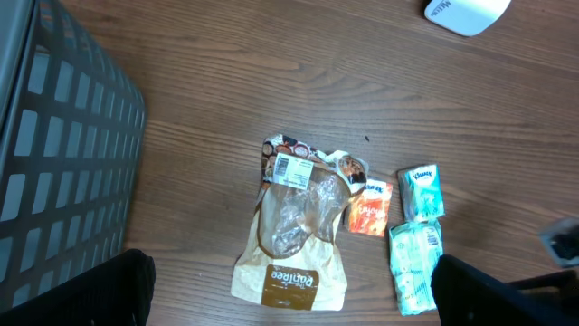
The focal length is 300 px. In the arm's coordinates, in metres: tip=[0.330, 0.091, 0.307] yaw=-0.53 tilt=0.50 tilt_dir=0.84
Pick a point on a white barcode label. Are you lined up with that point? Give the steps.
White barcode label: at (292, 170)
Where the gripper would land: (266, 197)
Gap right in the picture ≈ 0.033 m
Gap up in the picture ≈ 0.035 m
Picture right, in the arm's axes = (cos(yaw), sin(yaw)) = (cos(-0.53), sin(-0.53)) = (0.863, -0.506)
Picture up, in the arm's axes = (-sin(yaw), cos(yaw)) = (0.506, 0.863)
Move = gap right * picture right + gap up * picture up = 0.033 * (0.863, -0.506) + 0.035 * (0.506, 0.863) = (0.046, 0.014) m
Goal = tip + move = (0.330, 0.091) + (0.046, 0.014) = (0.376, 0.105) m
Distance to move = sqrt(0.046^2 + 0.014^2) = 0.048 m
Lined up (within 0.02 m)? 0.048 >= 0.02, so no
